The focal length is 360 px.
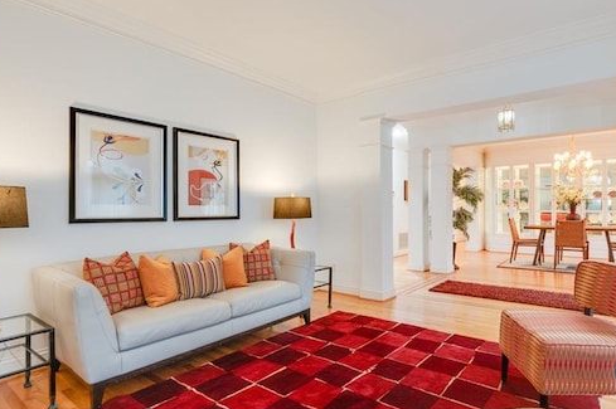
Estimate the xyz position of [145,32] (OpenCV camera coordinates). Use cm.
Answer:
(-147, -159, 348)

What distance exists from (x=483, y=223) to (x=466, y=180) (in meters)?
1.42

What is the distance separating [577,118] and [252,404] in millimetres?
6085

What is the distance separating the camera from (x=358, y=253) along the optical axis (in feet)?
16.2

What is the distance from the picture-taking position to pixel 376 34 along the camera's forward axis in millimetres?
3452

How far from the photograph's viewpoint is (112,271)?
9.16 ft

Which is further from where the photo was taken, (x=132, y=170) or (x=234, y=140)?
(x=234, y=140)

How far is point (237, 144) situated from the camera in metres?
4.29

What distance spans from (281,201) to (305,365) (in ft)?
6.87

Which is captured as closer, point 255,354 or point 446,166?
point 255,354

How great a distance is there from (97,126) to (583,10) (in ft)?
14.1

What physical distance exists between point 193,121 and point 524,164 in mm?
8642

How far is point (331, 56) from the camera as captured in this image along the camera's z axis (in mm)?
3973

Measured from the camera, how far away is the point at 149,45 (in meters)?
3.58

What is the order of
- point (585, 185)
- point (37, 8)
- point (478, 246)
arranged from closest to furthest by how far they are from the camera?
point (37, 8) → point (585, 185) → point (478, 246)

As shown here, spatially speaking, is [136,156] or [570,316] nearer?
[570,316]

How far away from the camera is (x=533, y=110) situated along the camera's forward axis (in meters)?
5.60

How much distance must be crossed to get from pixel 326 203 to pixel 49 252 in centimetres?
321

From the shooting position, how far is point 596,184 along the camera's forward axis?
7.89m

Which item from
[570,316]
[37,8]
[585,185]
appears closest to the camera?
[570,316]

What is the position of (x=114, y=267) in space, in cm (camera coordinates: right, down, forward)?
(-142, 47, 284)

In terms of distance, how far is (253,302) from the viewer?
3.16 metres

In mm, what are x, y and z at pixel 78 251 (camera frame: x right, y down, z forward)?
(-1839, 379, 3135)
